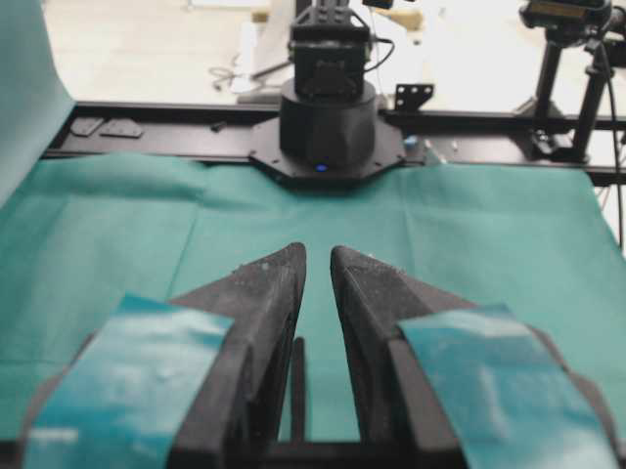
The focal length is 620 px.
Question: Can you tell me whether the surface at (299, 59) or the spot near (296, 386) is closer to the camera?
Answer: spot near (296, 386)

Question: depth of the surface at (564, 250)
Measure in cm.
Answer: 67.2

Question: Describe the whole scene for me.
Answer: The view looks over a work surface with a green covering, with dark gripper fingers and shiny teal patches in the foreground. At the far edge, a black piece of equipment stands on a wide base fixed to a dark metal frame. Behind it is a pale floor with some cables and other items on it.

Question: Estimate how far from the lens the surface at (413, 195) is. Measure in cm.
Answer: 76.8

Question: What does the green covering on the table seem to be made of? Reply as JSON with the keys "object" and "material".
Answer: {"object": "green table covering", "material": "fabric"}

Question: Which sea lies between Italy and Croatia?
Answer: The Adriatic Sea lies between Italy and Croatia.

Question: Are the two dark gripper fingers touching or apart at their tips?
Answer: The tips of the fingers are slightly apart, with a gap between them.

